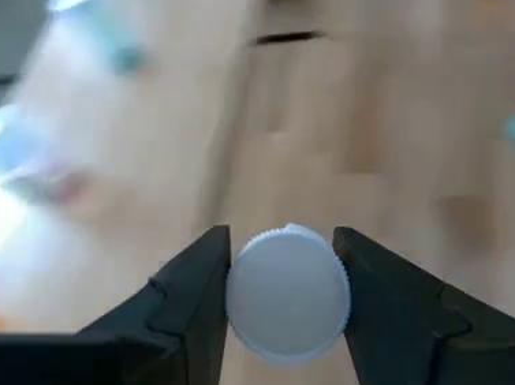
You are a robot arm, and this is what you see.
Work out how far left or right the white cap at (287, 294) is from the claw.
left by 0.2 centimetres
